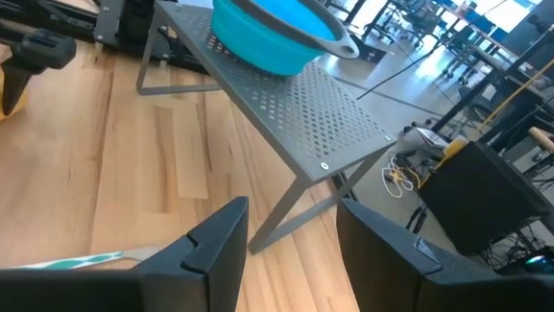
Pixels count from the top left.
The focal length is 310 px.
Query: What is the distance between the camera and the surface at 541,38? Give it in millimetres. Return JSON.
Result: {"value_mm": 2088}
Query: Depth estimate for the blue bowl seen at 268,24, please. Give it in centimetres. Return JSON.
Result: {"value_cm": 33}
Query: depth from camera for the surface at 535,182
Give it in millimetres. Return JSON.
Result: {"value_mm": 2535}
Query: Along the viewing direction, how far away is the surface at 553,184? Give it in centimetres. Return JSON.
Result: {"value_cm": 276}
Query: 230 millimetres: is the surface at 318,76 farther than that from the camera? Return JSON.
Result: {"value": true}
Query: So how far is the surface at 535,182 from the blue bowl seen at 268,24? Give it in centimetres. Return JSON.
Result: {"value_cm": 306}
